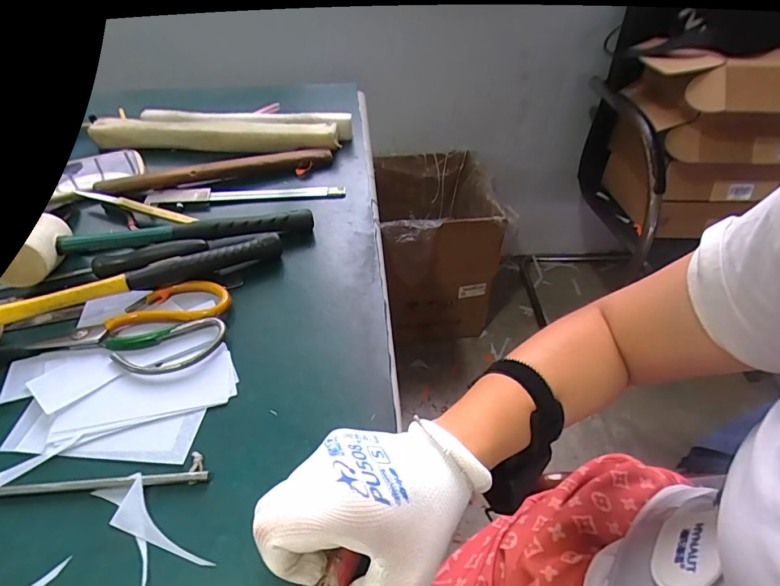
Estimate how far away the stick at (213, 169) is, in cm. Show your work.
Edge pixels: (92, 189), (333, 154)
Physical span ≈ 30.0 cm
Span in pixels = sqrt((333 - 92)^2 + (189 - 154)^2) = 244 px
Focal length ≈ 420 px
Depth = focal length * physical span / span in pixels = 420 * 30.0 / 244 = 51.6 cm
